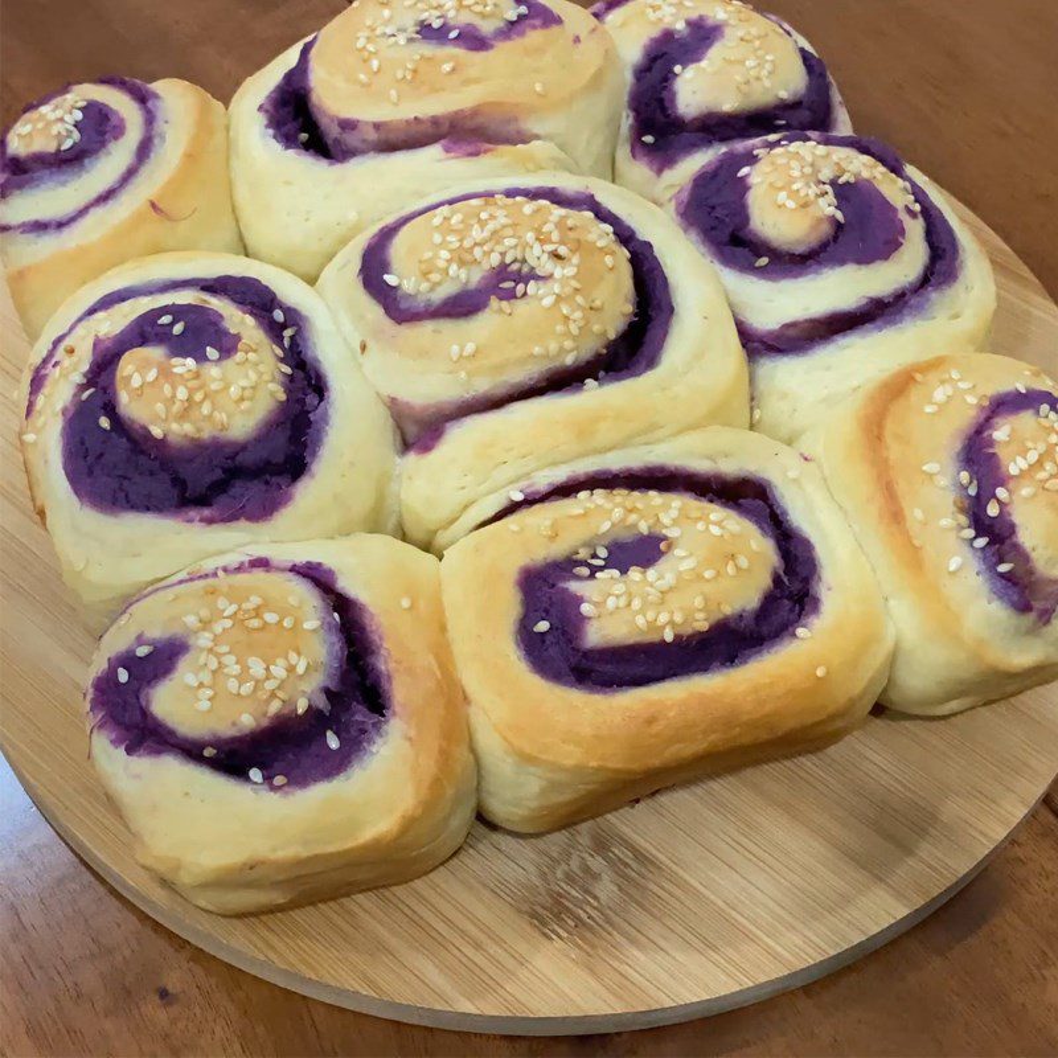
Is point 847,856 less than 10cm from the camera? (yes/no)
No
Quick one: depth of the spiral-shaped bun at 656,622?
Approximately 31.0cm
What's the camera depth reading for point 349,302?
Approximately 34.6cm
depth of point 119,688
Approximately 30.7cm
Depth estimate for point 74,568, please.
Approximately 32.5cm
